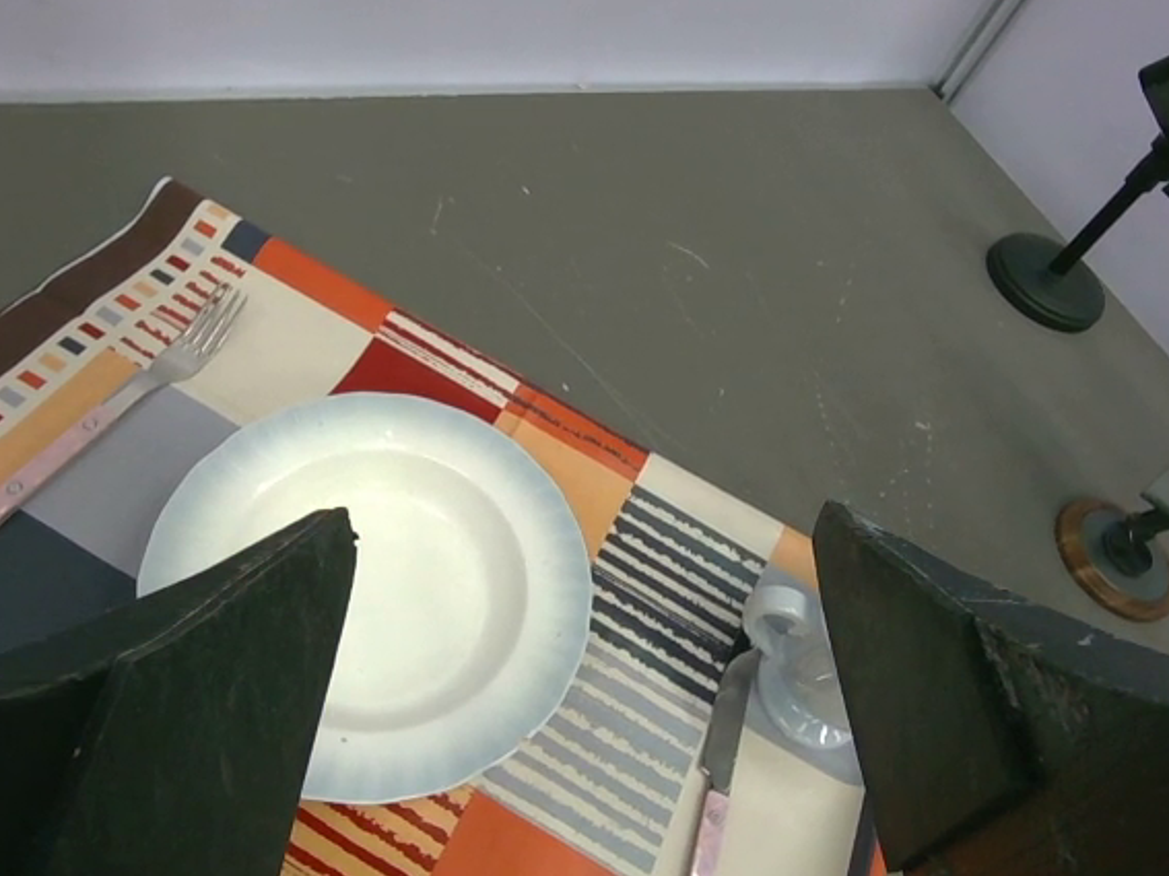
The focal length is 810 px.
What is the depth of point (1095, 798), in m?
0.066
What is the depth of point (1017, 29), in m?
0.871
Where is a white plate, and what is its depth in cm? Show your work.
Location: (466, 623)
Endpoints: (253, 423), (516, 746)
Span in pixels = √((516 - 253)² + (746 - 423)²) = 417 px
Physical span ≈ 20.6 cm
Distance from the camera = focal length × physical span / span in pixels = 810 × 20.6 / 417 = 40.0 cm
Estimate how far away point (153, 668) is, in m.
0.082
